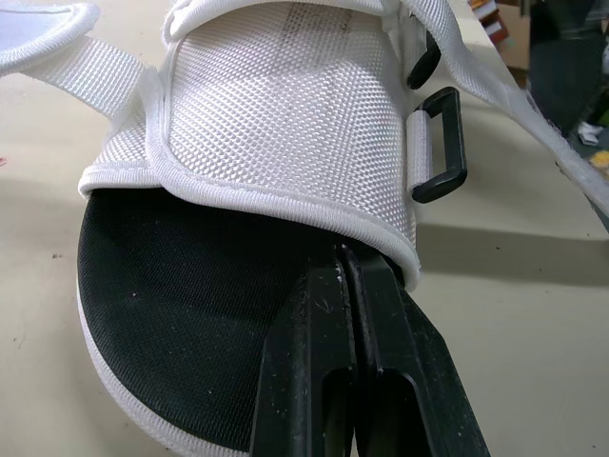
Q1. Estimate how far from the lens the spot at pixel (380,276) is. Report lengths in mm. Number only.
A1. 74

Q2. Estimate how far from the lens the spot at pixel (92,287) is. Report lengths in mm. Number only.
A2. 96

Q3. Estimate how far from the lens the spot at pixel (129,58) is. Report lengths in mm. Number only.
A3. 122

Q4. Estimate how far from the lens the spot at pixel (255,42) is. Report lengths in mm. Number only.
A4. 108

Q5. Estimate how far from the lens the spot at pixel (225,168) is. Report lengths in mm. Number only.
A5. 88

Q6. Estimate how far from the lens the spot at pixel (391,143) is. Report lengths in mm. Number only.
A6. 106

Q7. I want to know how far the spot at pixel (441,355) is from the camera. Report lengths in mm. Number only.
A7. 62

Q8. What distance separates the spot at pixel (391,143) from the spot at pixel (441,355)? Report lengths in mm. Number only.
A8. 63

